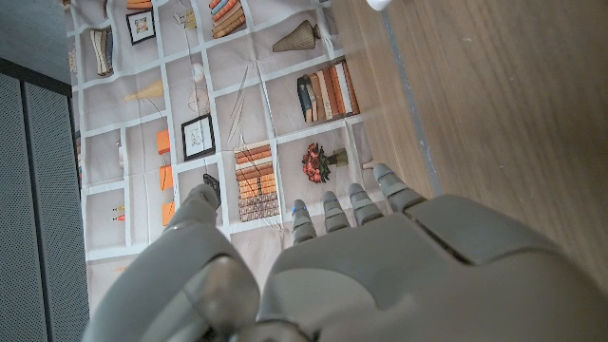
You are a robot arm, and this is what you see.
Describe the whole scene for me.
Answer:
A grey robotic hand with jointed fingers reaches into view from the bottom. Beyond it is a wrinkled sheet printed with white shelves holding books, framed pictures and ornaments. A brown wood-grain surface with a thin bluish-grey strip is on the right, and dark grey panels are on the left.
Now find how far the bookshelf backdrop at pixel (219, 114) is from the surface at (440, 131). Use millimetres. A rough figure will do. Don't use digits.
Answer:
Five hundred fifty-two millimetres
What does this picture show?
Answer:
It shows a grey robotic hand in front of a creased backdrop printed with bookshelves, beside a wood-grain surface.
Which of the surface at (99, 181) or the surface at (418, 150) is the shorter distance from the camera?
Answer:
The surface at (418, 150)
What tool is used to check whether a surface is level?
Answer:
A spirit level
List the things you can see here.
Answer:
A grey robotic hand, a sheet printed with bookshelves, a wood-grain surface with a thin strip on it, and dark grey panels.
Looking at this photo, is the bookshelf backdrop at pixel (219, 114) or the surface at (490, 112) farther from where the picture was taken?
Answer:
The bookshelf backdrop at pixel (219, 114)
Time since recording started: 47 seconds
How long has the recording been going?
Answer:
47 seconds
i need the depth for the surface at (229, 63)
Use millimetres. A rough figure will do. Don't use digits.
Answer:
Six hundred seventeen millimetres
